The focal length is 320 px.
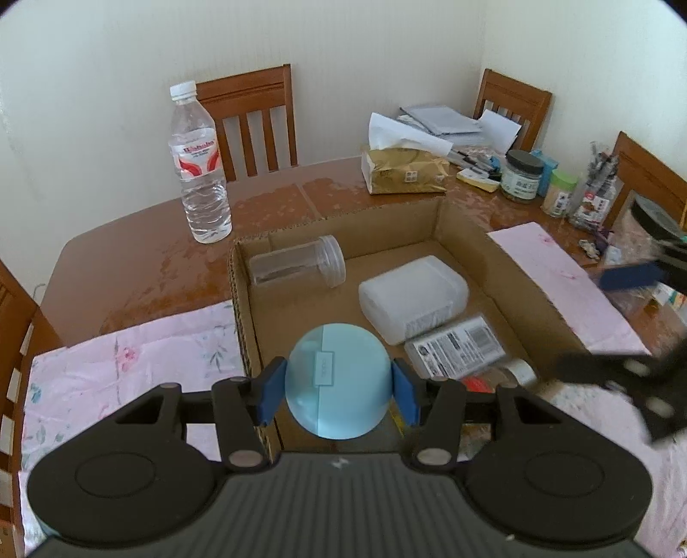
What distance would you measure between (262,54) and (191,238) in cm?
86.4

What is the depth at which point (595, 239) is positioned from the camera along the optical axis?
415 millimetres

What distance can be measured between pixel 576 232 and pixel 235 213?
1.886 feet

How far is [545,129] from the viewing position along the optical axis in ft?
3.268

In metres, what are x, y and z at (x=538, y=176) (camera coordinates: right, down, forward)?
(0.344, -0.193, 0.452)

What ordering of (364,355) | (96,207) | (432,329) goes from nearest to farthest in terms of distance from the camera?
(364,355), (432,329), (96,207)

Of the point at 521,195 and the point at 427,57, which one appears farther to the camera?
the point at 427,57

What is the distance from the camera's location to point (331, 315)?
12.27 inches

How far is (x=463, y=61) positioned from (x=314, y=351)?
1.565 m

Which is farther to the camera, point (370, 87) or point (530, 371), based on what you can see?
point (370, 87)

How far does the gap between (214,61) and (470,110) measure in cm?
119.5

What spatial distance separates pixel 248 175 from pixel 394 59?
0.762 meters

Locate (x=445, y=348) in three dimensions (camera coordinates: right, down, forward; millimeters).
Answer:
(92, 53, 266)

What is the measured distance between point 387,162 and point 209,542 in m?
0.502

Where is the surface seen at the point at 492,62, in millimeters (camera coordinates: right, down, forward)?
(706, -1048, 1084)

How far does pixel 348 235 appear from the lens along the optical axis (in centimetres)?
34.6

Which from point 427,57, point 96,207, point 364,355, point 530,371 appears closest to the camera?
point 364,355

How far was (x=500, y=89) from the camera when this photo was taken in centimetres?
108.0

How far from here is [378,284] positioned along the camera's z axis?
28.0cm

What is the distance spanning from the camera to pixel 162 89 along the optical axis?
812 mm

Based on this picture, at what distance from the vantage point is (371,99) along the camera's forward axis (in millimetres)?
1148

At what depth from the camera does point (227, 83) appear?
0.869m

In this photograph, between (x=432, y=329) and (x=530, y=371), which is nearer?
(x=530, y=371)
